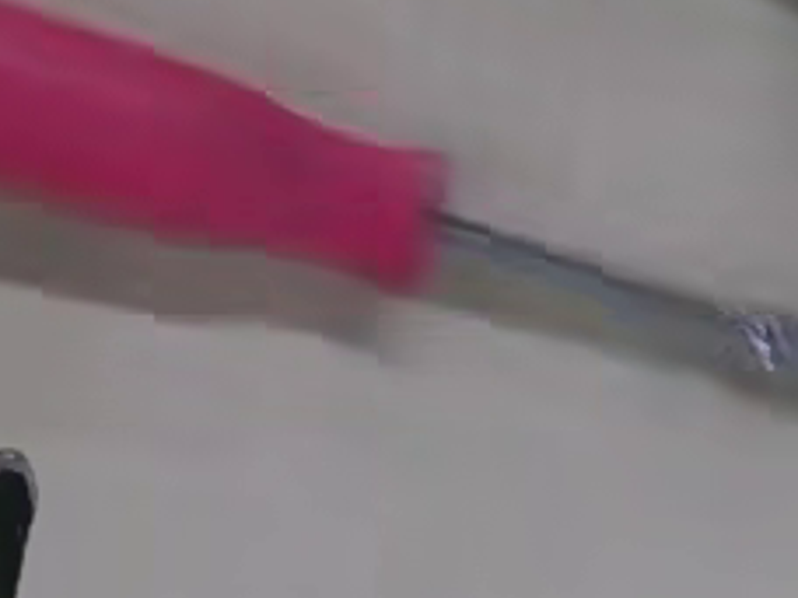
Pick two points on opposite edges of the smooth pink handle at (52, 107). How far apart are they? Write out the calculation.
Real size: about 1.9 cm
Endpoints: (27, 194), (76, 30)
Apparent size = sqrt((76 - 27)^2 + (194 - 30)^2) = 171 px
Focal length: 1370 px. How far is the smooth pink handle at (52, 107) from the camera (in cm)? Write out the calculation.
Distance = focal length * real size / apparent size = 1370 * 1.9 / 171 = 15.2 cm
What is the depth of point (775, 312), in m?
0.20
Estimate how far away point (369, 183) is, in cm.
16.8
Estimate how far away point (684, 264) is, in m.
0.19
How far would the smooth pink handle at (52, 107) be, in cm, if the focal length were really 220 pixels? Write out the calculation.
Distance = focal length * real size / apparent size = 220 * 1.9 / 171 = 2.4 cm
